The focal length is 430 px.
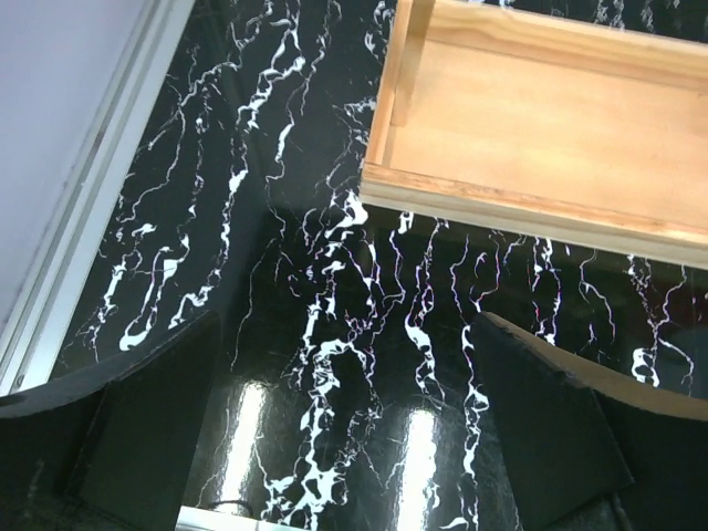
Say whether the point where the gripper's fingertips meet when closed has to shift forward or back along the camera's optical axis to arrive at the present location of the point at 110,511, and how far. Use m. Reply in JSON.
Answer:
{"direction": "back", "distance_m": 0.067}

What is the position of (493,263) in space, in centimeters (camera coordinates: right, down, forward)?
(13.7, -0.6, 42.8)

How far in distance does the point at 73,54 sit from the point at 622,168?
1.967 feet

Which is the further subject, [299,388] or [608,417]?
[299,388]

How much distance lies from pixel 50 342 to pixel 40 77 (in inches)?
10.10

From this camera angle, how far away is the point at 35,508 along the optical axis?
0.217 ft

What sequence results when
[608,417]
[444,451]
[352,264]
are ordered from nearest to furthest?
[608,417], [444,451], [352,264]

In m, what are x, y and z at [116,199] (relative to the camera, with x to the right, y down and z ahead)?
(-0.240, -0.070, 0.429)

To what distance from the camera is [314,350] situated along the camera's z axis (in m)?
0.395

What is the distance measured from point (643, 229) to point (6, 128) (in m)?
0.589

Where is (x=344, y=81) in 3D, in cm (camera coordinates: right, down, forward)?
(-1.3, -21.3, 48.6)

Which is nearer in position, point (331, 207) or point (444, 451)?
point (444, 451)

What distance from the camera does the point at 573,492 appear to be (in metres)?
0.085

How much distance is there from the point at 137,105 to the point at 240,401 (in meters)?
0.334

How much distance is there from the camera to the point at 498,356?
128 millimetres

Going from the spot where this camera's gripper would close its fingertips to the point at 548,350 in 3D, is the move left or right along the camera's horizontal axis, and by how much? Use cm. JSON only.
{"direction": "right", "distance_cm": 5.0}

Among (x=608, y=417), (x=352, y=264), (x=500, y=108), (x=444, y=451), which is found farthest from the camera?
(x=500, y=108)

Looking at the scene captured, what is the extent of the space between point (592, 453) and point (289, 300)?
346 mm

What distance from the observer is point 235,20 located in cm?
50.5

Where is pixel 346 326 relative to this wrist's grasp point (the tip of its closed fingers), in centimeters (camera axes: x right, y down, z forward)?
(-0.6, 3.4, 25.3)

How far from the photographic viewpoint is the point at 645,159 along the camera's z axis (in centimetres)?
46.8

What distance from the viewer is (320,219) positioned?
0.433 meters

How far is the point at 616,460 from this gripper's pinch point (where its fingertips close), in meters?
0.091

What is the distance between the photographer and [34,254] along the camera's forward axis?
410 millimetres

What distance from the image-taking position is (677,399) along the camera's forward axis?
0.078 metres

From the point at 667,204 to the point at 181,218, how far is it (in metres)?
0.504
